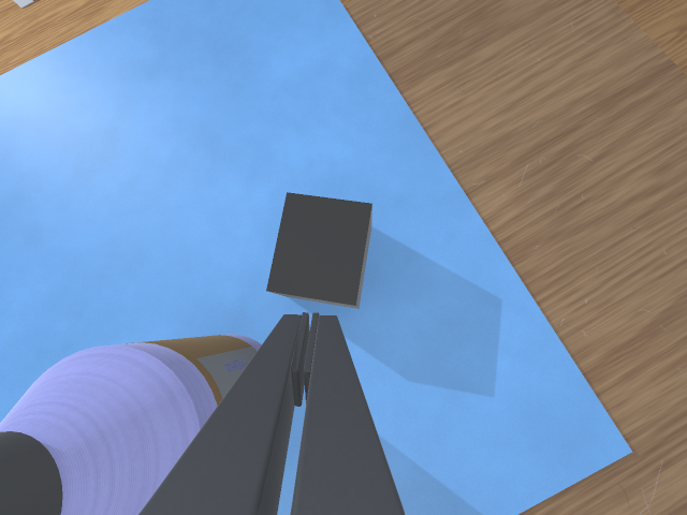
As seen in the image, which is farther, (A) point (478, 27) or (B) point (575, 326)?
(A) point (478, 27)

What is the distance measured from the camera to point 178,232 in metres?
0.206

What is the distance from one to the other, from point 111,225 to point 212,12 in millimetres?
168

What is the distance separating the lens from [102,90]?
0.231m

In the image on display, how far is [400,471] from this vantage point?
17.1 centimetres

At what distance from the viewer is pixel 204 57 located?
23.0 centimetres

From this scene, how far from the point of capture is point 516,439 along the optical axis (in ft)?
0.555

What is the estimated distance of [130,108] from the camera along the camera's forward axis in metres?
0.227

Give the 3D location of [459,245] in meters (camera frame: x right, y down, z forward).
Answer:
(0.068, -0.007, 0.191)

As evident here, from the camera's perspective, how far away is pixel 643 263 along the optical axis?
0.183m

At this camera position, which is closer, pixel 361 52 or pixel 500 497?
pixel 500 497

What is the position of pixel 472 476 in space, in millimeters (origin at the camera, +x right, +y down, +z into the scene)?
(66, 112, 167)

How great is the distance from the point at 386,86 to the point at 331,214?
112mm

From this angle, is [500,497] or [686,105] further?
[686,105]

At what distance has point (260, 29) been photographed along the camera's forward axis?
0.757 feet

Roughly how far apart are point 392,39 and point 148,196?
194mm

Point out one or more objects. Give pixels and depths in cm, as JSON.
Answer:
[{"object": "bottle", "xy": [113, 424], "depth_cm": 8.3}, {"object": "block", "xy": [321, 250], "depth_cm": 15.6}]

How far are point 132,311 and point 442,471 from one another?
198mm
